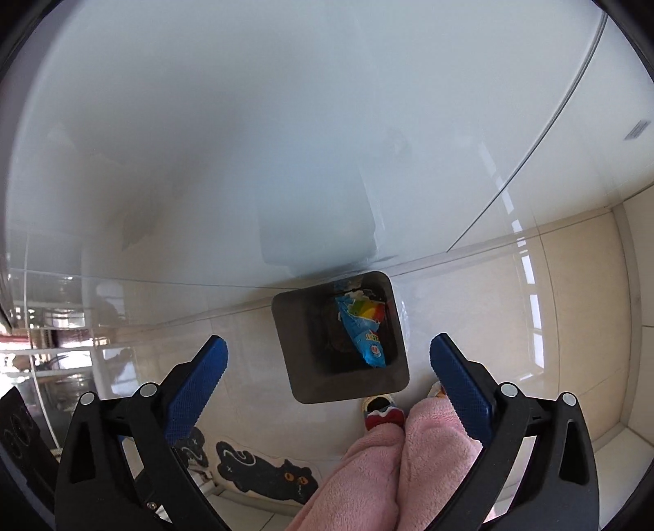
- checking depth order, pixel 312,447 or the bin located at 299,368 nearer the camera?
- The bin located at 299,368
- Judging by depth only, is the black cat mat located at 266,474 nearer to the viewer than pixel 133,159? Reply YES or NO.
- NO
- what depth is the wrapper located at 364,331 at
- Approximately 47 centimeters
- Quick one: depth of pixel 314,60?
- Approximately 5 centimeters
- I need to know: is pixel 501,403 over 2.4 centimeters from the camera? Reply YES or NO.
- YES
- By how much does the camera's distance to pixel 279,313 exceed its distance to pixel 442,117?
- Approximately 32 centimeters
